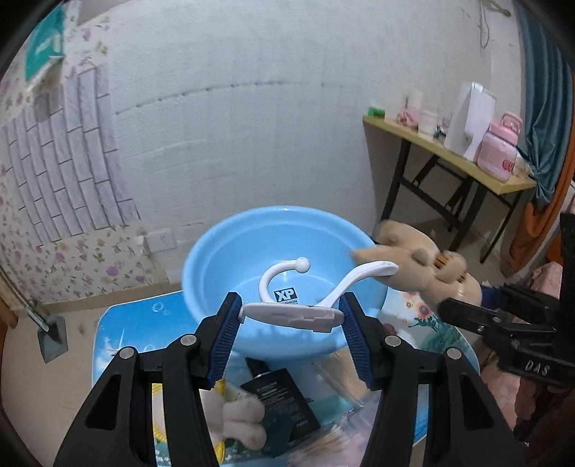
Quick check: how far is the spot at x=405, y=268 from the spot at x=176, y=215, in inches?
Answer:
30.3 in.
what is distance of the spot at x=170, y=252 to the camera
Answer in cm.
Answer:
81.4 cm.
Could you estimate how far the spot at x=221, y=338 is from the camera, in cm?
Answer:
8.0 cm.
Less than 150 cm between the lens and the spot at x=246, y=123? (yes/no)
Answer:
Yes.
